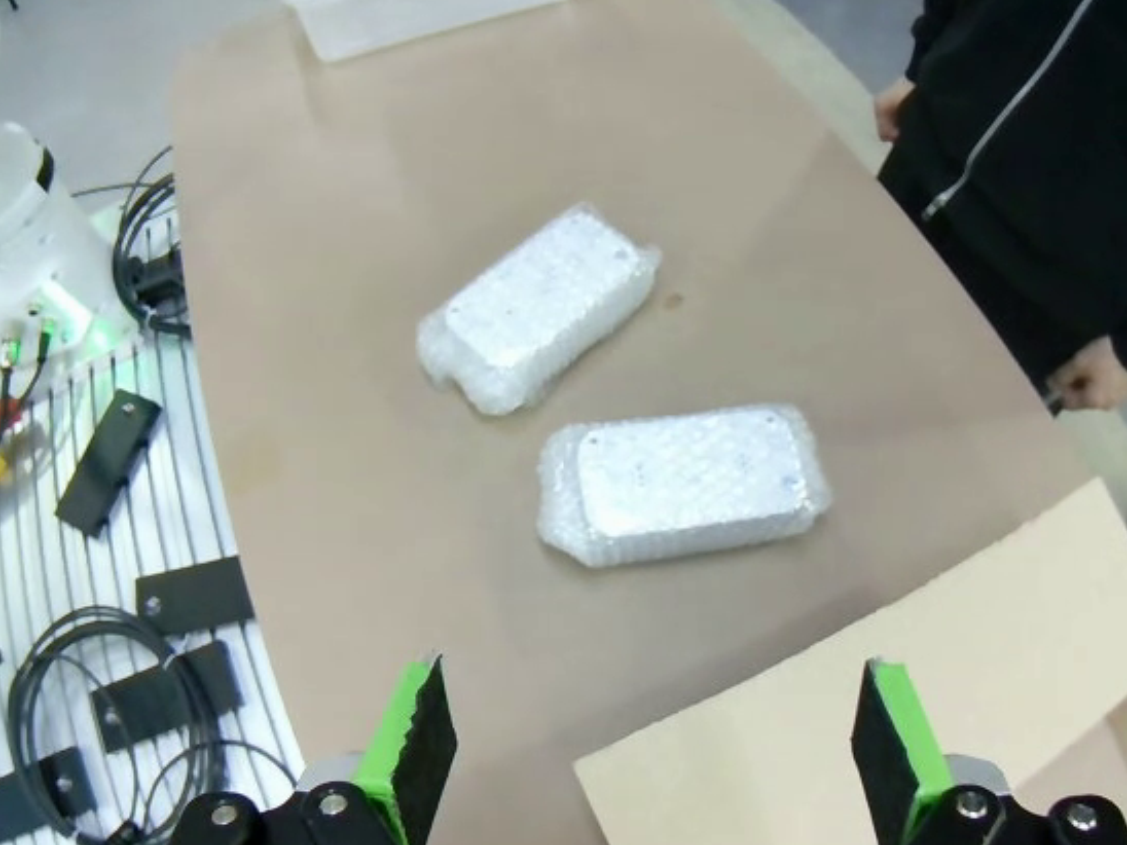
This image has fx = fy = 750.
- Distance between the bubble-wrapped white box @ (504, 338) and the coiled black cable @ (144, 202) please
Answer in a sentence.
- That's roughly 57.3 centimeters.
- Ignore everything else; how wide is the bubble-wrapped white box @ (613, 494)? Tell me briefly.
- 8.2 centimeters, roughly.
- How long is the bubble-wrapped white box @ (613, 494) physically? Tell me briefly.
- Probably 17.0 centimeters.
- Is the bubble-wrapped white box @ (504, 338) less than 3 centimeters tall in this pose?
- no
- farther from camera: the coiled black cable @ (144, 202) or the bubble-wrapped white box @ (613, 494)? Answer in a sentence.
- The coiled black cable is farther.
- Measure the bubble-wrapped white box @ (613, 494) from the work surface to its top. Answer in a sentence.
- I'd say 5.4 centimeters.
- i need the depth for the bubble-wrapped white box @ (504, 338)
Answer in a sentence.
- The bubble-wrapped white box @ (504, 338) sits about 47.2 centimeters away.
